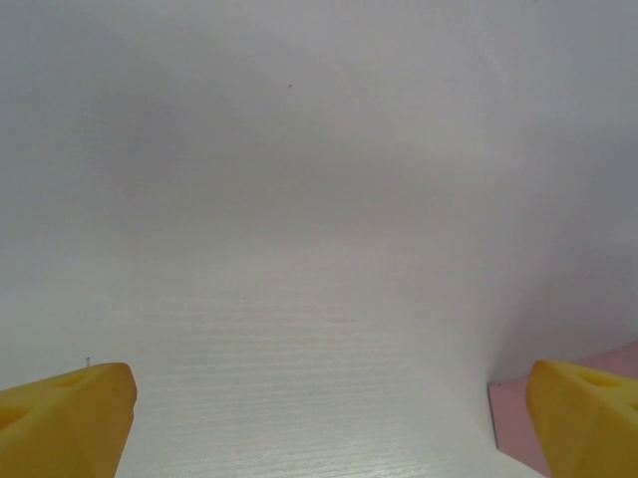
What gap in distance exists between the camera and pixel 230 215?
192 millimetres

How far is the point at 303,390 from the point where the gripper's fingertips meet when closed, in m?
0.110

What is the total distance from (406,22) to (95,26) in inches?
6.86

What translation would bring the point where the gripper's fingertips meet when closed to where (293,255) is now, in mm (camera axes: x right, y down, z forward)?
(-13, -26, 108)

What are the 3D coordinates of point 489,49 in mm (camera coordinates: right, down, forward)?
(119, -130, 265)

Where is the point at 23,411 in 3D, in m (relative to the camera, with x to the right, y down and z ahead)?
(-0.054, 0.032, 0.071)

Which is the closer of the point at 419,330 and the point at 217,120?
the point at 217,120

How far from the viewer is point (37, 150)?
16.6 centimetres

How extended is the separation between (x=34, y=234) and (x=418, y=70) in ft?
0.733

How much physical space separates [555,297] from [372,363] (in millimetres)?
144

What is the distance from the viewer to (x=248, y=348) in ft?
0.617

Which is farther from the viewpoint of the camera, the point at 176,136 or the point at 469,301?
the point at 469,301

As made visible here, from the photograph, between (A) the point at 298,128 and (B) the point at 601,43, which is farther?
(B) the point at 601,43

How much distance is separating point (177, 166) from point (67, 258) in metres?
0.062

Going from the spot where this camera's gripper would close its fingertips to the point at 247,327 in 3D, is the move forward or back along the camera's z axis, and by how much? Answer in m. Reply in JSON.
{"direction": "forward", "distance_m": 0.096}

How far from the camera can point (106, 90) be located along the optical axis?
7.01 inches

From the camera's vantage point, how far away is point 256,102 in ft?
0.666

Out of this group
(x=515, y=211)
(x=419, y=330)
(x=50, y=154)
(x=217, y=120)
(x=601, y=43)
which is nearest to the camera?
(x=50, y=154)

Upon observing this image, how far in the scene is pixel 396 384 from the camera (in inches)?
8.39

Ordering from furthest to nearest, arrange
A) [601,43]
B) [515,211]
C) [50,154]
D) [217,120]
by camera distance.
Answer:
[601,43] > [515,211] > [217,120] > [50,154]

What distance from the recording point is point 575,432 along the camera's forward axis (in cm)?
7.7

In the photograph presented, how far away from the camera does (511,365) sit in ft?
0.793

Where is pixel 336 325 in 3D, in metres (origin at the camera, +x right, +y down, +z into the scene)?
(0.011, 0.045, 0.205)

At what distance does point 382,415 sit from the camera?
0.208 meters

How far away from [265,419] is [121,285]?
9.2cm

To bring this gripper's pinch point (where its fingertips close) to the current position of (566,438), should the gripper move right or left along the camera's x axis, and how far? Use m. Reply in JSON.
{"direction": "right", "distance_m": 0.049}

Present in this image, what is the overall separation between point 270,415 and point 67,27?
0.203m
